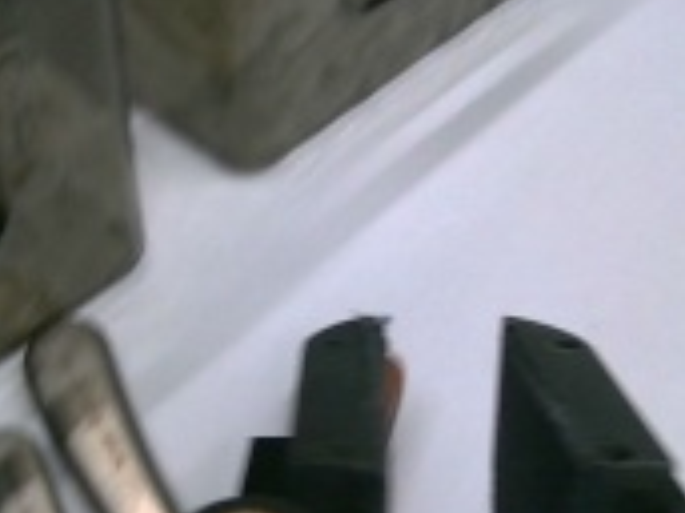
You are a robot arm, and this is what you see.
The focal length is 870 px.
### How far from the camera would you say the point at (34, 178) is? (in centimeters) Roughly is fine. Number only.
16

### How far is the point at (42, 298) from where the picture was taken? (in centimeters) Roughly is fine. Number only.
18

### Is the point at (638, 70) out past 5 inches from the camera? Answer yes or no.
yes

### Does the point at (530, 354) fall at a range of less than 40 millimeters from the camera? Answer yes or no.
no

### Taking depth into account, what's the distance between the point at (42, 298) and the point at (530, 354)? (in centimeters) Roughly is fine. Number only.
12

